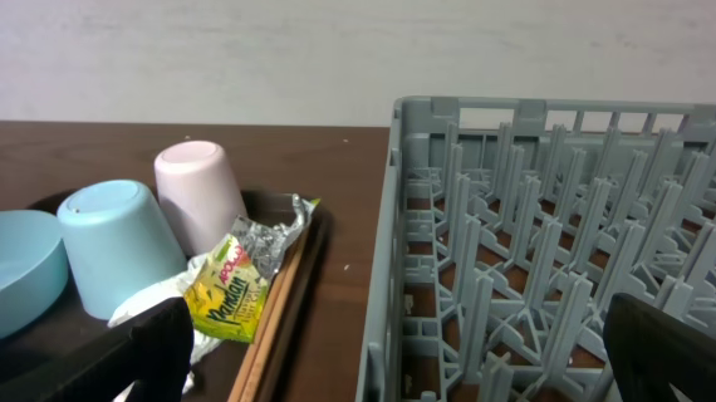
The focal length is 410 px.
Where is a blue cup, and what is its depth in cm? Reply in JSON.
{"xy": [123, 251], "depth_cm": 28.1}
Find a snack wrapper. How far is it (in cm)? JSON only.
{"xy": [227, 292], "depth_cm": 29.9}
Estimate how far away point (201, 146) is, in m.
0.36
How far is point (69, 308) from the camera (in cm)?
30.6
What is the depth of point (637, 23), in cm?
53.4
